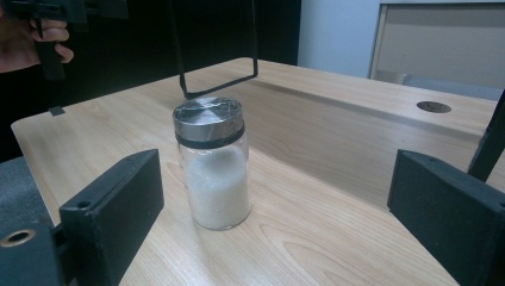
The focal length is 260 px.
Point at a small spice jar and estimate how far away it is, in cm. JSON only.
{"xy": [207, 117], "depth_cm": 20.7}
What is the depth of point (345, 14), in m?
1.613
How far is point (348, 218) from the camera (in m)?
0.261
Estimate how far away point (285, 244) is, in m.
0.237
